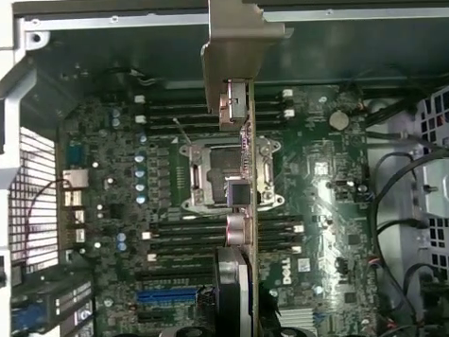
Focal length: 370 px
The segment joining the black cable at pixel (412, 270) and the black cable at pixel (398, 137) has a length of 5.6 in.
